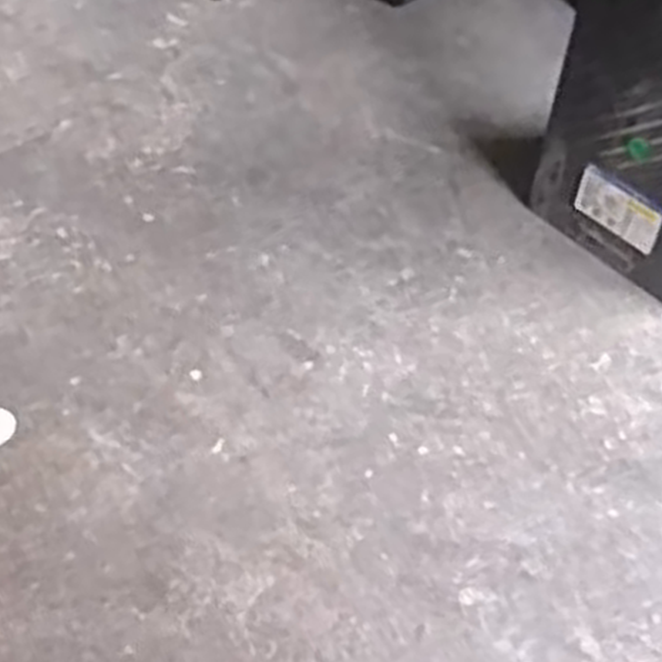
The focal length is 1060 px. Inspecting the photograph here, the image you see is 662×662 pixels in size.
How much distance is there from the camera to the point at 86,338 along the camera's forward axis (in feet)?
2.789

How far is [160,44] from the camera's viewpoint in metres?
1.085

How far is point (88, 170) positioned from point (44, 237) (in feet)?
0.289

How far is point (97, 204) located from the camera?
3.103 ft

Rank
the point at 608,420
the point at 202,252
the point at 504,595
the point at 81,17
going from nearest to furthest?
the point at 504,595, the point at 608,420, the point at 202,252, the point at 81,17

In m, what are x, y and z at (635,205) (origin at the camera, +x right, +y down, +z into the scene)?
(0.252, -0.104, 0.866)

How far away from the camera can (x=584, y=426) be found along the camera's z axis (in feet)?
2.680

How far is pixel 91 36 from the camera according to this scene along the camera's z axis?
3.558 feet

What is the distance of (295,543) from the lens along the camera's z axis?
0.748 meters

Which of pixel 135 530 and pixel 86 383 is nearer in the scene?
pixel 135 530

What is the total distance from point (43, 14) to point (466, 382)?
1.972ft

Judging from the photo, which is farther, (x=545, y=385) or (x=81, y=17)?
(x=81, y=17)

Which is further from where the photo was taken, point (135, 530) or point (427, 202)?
point (427, 202)

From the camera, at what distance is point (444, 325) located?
0.876m

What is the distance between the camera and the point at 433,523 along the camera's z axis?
0.760m

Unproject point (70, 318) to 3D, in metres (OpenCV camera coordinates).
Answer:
(-0.211, -0.011, 0.864)

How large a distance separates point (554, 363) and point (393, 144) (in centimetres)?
28.4

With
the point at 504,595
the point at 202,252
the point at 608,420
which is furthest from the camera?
the point at 202,252

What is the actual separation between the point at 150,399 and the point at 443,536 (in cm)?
24.7

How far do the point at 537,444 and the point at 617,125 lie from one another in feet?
0.855

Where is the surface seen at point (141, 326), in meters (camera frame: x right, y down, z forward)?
(-0.153, -0.004, 0.864)

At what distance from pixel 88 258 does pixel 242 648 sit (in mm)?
370

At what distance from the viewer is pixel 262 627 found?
27.89 inches
